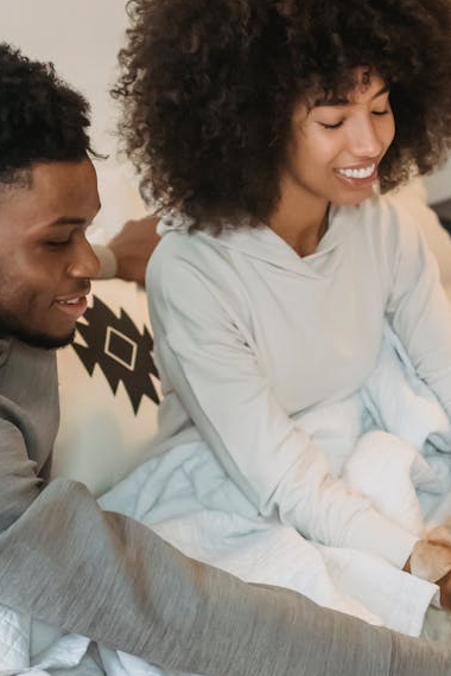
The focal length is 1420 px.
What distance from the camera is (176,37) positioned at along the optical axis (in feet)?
5.56

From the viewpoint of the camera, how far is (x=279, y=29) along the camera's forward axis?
167 cm

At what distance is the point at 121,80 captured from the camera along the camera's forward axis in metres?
1.79

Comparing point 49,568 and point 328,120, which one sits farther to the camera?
point 328,120

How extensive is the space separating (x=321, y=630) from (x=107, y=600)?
21 centimetres

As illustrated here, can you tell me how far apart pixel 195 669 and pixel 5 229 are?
1.51 ft

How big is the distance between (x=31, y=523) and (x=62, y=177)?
0.35 m

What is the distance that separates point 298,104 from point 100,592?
665mm

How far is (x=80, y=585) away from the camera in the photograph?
50.6 inches

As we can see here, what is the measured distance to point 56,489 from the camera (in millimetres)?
1304

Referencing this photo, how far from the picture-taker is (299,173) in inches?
67.9

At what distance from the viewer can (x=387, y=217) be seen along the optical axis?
1.86 m

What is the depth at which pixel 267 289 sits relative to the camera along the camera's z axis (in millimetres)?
1722

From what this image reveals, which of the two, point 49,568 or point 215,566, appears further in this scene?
point 215,566

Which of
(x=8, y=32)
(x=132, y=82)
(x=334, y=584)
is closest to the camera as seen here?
(x=334, y=584)

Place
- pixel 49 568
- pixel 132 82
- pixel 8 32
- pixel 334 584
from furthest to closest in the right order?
pixel 8 32 > pixel 132 82 > pixel 334 584 > pixel 49 568

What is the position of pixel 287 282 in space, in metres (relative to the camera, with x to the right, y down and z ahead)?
(0.07, -0.07, 1.73)

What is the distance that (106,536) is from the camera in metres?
1.30

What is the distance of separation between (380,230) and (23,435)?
0.60 m

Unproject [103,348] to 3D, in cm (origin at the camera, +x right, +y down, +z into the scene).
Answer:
(-16, 1, 183)

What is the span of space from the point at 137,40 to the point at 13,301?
0.47m

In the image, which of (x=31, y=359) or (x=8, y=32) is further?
(x=8, y=32)

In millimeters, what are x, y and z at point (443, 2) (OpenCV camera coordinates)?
(268, -411, 1794)
